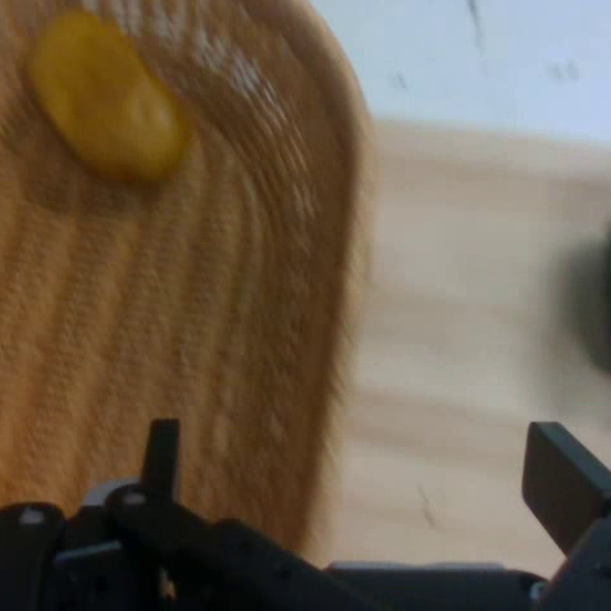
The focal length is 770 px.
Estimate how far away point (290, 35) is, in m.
0.34
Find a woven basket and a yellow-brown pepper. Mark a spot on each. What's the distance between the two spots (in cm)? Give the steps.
Woven basket: at (68, 318), depth ~ 36.9 cm
Yellow-brown pepper: at (108, 99), depth ~ 34.3 cm
Gap across the image ~ 10.0 cm
Depth gap = 36.9 - 34.3 = 2.6 cm
Straight-line distance = sqrt(gap across the image**2 + depth gap**2) = sqrt(10.0**2 + 2.6**2) = 10.3 cm
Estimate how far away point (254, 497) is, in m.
0.32
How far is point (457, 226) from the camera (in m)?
0.38
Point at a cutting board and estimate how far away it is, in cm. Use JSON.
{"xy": [477, 368], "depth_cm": 35.3}
